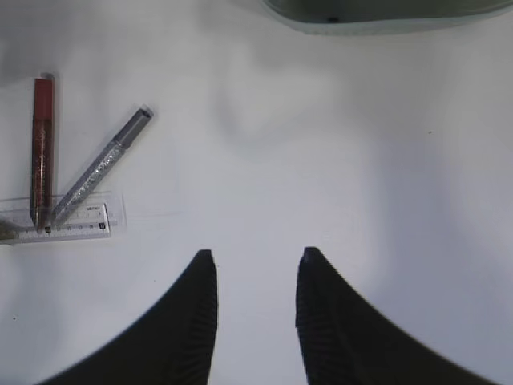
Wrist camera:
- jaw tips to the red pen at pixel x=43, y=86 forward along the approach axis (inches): 8.9
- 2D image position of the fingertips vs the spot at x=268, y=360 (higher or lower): higher
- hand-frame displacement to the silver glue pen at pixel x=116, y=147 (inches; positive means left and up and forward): 4.2, -1.4, 7.8
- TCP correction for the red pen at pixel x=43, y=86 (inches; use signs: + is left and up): 6.5, 0.3
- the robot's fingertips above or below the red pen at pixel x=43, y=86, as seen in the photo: below
